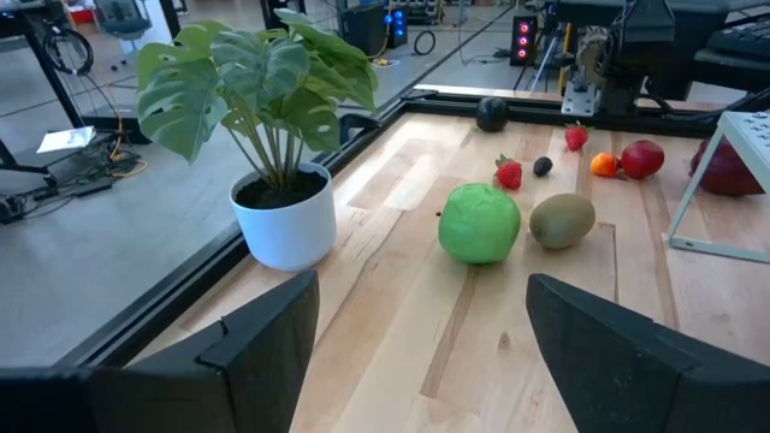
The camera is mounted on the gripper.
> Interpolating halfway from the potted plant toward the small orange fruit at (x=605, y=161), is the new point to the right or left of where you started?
right
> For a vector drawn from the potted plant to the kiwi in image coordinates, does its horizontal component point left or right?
right
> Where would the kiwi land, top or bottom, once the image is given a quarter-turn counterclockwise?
top
